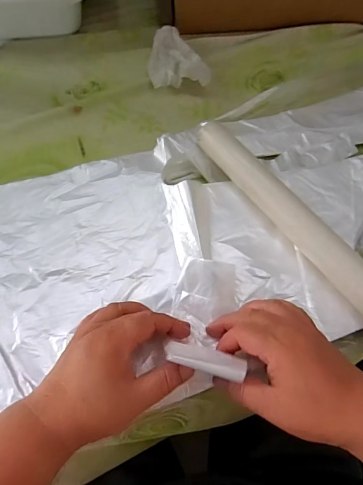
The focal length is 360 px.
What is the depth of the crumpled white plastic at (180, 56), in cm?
57.7
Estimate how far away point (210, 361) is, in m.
0.288
